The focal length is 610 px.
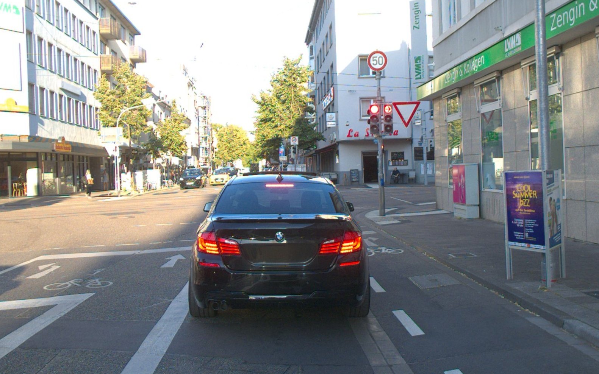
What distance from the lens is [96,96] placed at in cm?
4414

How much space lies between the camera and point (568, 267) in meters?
7.36

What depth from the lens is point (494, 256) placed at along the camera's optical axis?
30.0ft

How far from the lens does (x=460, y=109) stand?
16575 mm

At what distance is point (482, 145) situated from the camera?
14904 millimetres

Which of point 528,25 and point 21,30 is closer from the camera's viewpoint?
point 528,25

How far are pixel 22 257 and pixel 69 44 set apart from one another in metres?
37.3

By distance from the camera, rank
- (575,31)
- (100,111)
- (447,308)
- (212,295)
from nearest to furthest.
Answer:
1. (212,295)
2. (447,308)
3. (575,31)
4. (100,111)

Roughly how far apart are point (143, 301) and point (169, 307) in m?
0.55

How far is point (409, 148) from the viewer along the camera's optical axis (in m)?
47.1

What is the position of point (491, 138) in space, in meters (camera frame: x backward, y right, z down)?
(-14.91, 4.68, -1.12)

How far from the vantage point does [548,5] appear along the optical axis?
705 centimetres

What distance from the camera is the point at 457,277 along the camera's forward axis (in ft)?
26.6

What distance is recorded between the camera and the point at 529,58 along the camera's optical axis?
11.9 m

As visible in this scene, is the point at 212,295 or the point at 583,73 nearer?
the point at 212,295

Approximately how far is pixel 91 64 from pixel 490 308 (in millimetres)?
48986

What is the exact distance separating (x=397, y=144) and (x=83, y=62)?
25306 mm

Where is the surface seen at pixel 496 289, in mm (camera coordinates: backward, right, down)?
(-7234, 2316, 1143)

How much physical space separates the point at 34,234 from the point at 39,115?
84.0 ft

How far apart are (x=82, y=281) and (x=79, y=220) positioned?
35.0ft

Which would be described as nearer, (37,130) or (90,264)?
(90,264)

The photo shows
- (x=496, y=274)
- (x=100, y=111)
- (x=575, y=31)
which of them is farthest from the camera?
(x=100, y=111)

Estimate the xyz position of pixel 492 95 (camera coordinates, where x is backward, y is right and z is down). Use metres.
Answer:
(-14.99, 4.74, -2.14)
